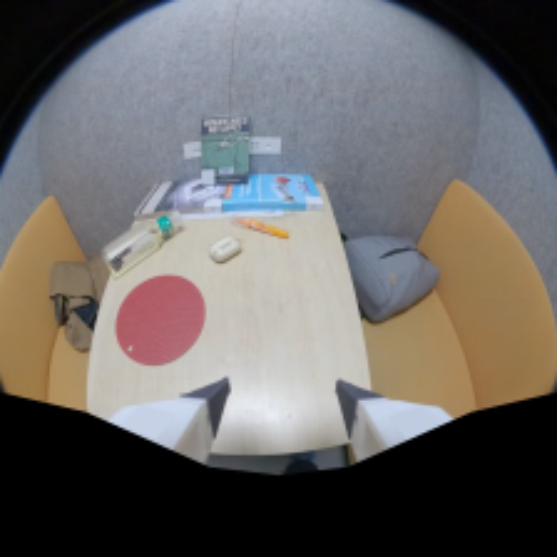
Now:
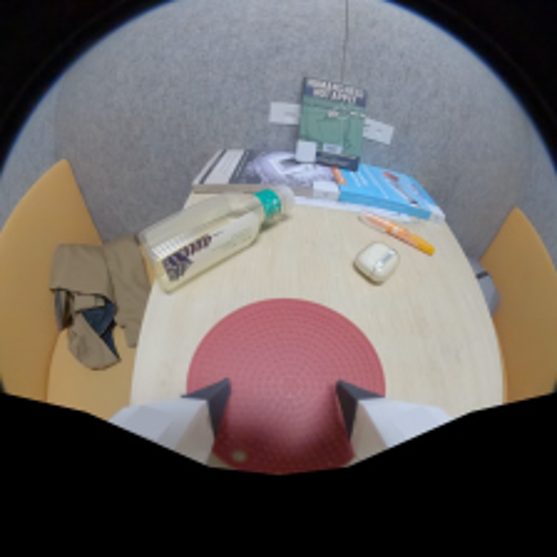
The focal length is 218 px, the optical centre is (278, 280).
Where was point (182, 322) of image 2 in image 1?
[119, 291]
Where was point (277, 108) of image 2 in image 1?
[188, 147]
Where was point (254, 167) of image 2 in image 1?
[173, 196]
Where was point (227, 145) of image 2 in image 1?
[161, 179]
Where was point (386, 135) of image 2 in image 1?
[276, 146]
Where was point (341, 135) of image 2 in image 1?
[232, 159]
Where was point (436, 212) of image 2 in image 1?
[314, 202]
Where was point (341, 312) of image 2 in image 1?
[191, 279]
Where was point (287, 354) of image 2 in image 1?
[157, 301]
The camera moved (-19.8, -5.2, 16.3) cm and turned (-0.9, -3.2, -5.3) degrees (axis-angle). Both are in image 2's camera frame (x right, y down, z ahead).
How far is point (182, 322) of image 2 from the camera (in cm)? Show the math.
In image 1: (119, 291)
Lens distortion: too large to triangulate
Depth by eye: about 19.6 cm
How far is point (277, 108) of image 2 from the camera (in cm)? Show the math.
In image 1: (188, 147)
Lens distortion: too large to triangulate
Depth by eye: about 36.1 cm
